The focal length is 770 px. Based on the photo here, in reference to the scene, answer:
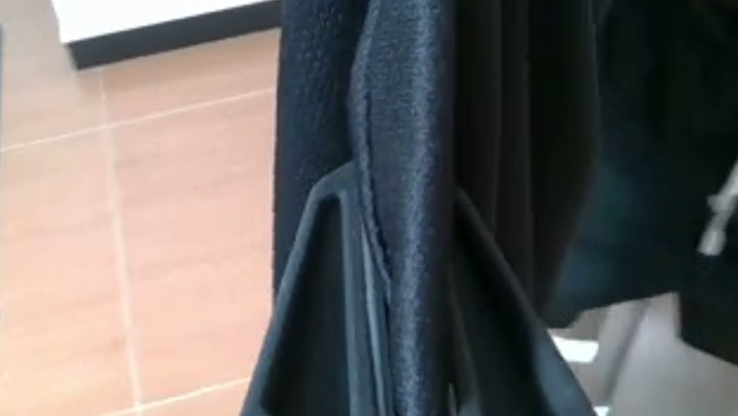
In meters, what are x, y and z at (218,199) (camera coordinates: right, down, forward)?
(-0.330, -0.018, 1.643)

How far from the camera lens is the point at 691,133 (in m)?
0.528

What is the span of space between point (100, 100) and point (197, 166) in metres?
0.379

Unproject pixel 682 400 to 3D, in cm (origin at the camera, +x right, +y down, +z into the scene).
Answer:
(42.1, 26.1, 104.6)

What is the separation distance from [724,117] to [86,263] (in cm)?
131.3

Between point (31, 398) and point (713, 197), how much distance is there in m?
1.196

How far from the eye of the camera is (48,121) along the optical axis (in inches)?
72.24

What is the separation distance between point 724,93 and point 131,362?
115.4 cm

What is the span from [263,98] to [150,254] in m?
0.532

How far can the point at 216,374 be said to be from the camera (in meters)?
1.354

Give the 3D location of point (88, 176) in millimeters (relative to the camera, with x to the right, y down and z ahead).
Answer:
(-643, -73, 1707)

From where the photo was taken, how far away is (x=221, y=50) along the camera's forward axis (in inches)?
79.45

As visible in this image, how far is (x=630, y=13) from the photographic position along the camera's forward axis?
1.618ft

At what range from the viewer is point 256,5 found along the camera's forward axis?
2.025 m

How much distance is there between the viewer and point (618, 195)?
0.581 meters

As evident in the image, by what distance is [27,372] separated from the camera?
53.39 inches

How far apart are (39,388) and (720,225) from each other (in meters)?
1.187

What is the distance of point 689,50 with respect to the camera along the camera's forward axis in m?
0.486
